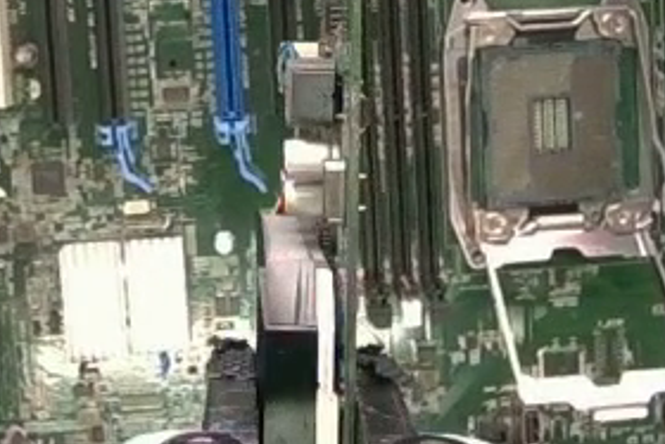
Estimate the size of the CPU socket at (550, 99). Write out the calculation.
Actual size ≈ 8.5 cm
Edges: (544, 10), (560, 247)
Apparent size = sqrt((560 - 544)^2 + (247 - 10)^2) = 238 px
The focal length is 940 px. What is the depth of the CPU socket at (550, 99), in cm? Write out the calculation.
Distance from the camera = focal length * actual size / apparent size = 940 * 8.5 / 238 = 33.6 cm
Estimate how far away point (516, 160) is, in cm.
33.9
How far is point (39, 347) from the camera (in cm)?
33.9
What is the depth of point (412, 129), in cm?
33.7
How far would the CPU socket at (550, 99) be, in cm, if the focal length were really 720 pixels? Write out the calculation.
Distance from the camera = focal length * actual size / apparent size = 720 * 8.5 / 238 = 25.7 cm
